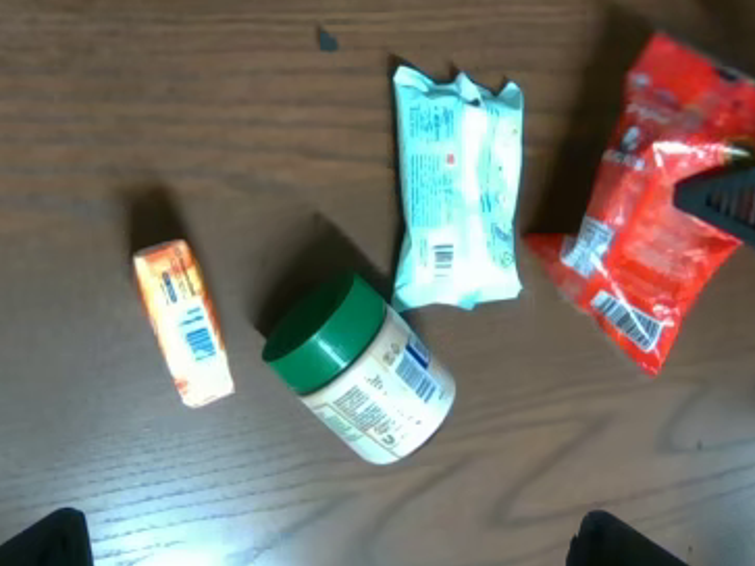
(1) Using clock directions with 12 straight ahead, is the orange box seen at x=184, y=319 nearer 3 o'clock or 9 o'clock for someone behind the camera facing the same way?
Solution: 9 o'clock
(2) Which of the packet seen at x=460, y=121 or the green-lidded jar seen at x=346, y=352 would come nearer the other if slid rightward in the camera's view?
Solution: the green-lidded jar
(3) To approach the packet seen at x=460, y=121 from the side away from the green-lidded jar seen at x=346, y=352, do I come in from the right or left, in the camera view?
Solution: right
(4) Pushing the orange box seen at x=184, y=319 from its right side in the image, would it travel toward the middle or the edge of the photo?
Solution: the edge
